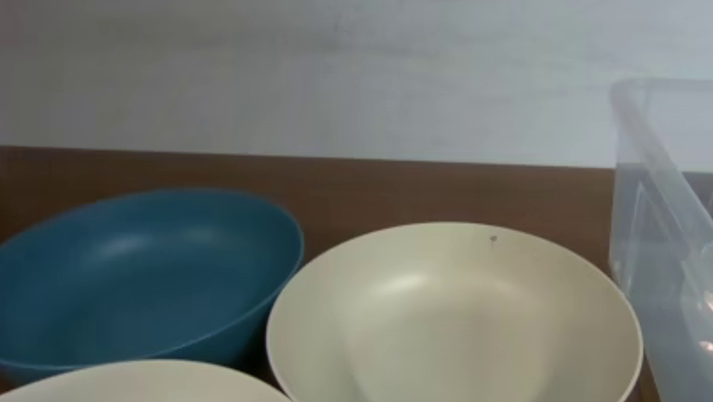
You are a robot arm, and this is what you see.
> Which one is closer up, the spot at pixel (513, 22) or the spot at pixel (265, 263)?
the spot at pixel (265, 263)
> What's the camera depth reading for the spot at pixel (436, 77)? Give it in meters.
0.587 m
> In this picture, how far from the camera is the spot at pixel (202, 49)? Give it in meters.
0.626 m
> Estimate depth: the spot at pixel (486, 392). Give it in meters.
0.318 m
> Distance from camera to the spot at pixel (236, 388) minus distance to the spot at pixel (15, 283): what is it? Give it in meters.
-0.136 m
